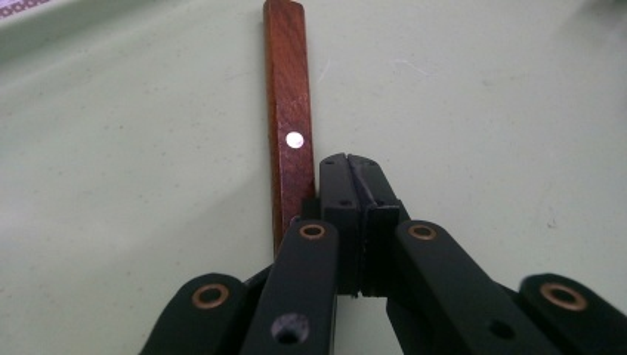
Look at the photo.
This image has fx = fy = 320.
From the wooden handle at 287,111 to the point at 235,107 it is 0.02 metres.
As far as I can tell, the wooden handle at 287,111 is 0.11 metres from the camera.
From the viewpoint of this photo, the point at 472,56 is 0.16 metres away.
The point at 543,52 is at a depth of 0.18 metres.
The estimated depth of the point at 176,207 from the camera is 0.10 metres.
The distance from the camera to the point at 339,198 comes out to 0.08 metres.
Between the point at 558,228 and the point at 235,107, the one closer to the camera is the point at 235,107.
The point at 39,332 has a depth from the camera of 0.08 metres.
